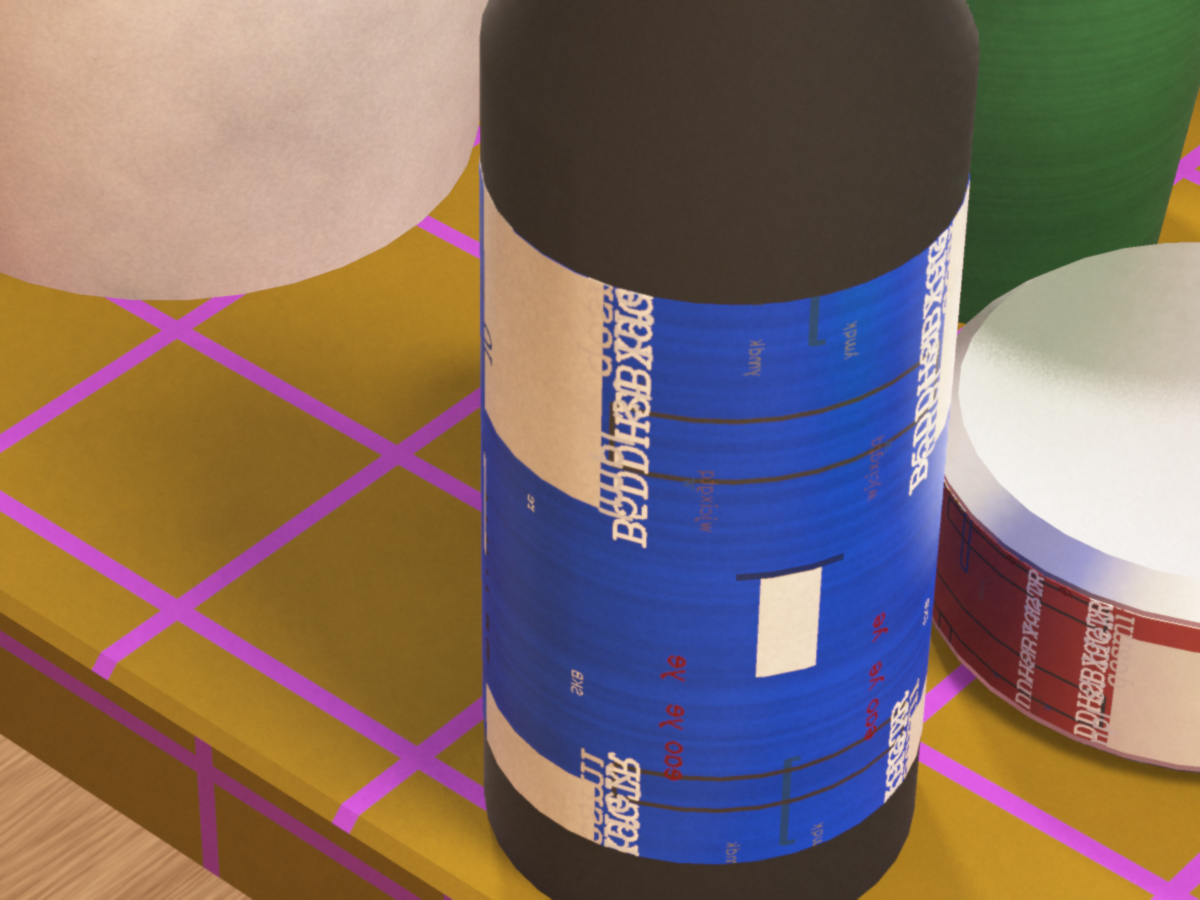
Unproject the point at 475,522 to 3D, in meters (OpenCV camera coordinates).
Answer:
(-0.018, 0.011, 0.605)

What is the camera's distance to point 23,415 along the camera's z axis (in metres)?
0.62

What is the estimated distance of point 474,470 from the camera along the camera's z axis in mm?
615

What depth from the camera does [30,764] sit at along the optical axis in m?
1.53

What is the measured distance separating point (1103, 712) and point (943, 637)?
0.101 feet

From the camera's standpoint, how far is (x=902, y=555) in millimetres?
511

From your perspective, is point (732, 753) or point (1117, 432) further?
point (1117, 432)

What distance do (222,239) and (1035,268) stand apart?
0.13 meters

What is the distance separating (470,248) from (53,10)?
88mm

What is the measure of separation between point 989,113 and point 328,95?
0.330ft

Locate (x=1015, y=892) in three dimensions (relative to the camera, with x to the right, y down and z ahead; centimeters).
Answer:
(5.6, 5.9, 54.7)

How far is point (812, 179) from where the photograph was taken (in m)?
0.46

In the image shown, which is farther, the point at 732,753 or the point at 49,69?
the point at 49,69

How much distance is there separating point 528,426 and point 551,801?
6.0 centimetres

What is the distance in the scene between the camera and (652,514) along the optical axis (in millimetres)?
494

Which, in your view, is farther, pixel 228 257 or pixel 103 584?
pixel 228 257

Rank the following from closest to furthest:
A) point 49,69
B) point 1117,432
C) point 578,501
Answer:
point 578,501 < point 1117,432 < point 49,69

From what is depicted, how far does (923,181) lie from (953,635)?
0.389 feet

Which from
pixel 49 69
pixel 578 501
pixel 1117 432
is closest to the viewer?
pixel 578 501

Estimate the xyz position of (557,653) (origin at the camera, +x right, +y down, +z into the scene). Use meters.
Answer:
(-0.005, 0.026, 0.516)

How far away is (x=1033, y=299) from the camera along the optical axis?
23.28 inches

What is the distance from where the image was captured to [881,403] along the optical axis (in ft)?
1.61

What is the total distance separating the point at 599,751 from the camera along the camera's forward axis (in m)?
0.52
